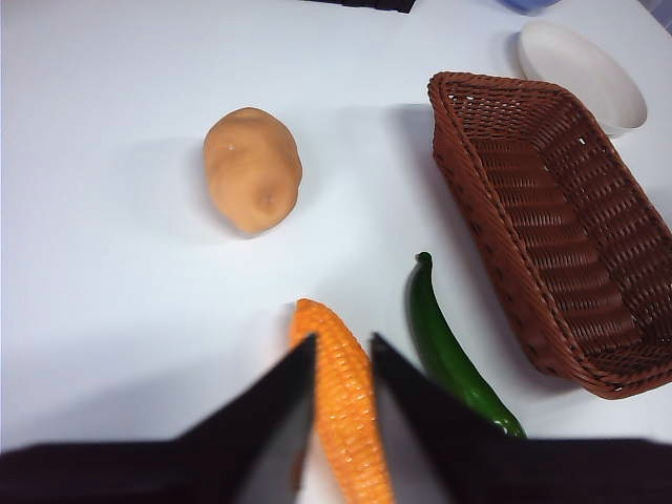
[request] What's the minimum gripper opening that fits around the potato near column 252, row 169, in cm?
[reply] 6.4 cm
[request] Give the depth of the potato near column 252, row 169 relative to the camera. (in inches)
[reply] 11.8 in
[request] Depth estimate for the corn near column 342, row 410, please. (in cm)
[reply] 24.6 cm
